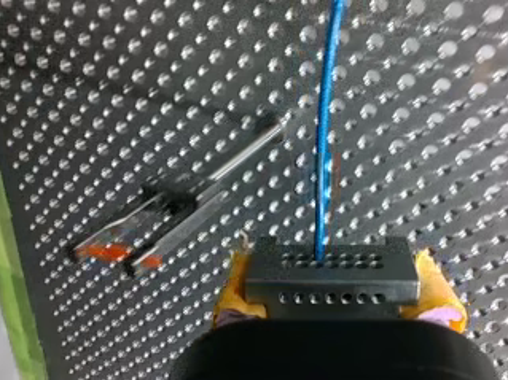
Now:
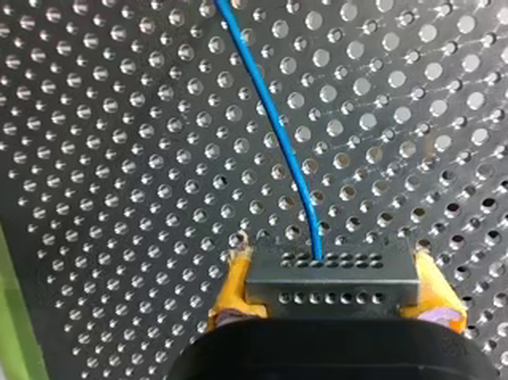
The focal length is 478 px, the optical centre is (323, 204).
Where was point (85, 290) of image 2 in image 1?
[71, 297]
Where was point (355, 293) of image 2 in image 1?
moved
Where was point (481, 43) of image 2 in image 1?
hidden
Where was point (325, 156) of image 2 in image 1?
hidden
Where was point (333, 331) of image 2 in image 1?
on the gripper
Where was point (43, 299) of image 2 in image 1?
[39, 291]
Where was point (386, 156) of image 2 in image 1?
hidden
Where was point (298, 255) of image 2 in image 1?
on the gripper
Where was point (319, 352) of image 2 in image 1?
on the gripper
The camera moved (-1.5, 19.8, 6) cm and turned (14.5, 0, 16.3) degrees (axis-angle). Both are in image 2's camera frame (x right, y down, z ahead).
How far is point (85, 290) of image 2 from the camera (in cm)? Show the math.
Match in image 1: (71, 297)
Lens distortion: small
Without the rotation = (71, 297) rotated by (-14.5, 0, -16.3) degrees = (102, 508)
Parallax in y = 508 - 290 = 218 px
Pixels from centre = 508 - 204 = 304 px
Depth = (focal length * move down - pixels from centre * move ahead) / parallax = (478 * 19.8 - 304 * 6) / 218 = (9464.4 - 1824) / 218 = 7640.4 / 218 = 35.0 cm
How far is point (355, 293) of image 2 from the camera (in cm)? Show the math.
Match in image 1: it moved, so can't triangulate
Estimated depth ~ 11.4 cm
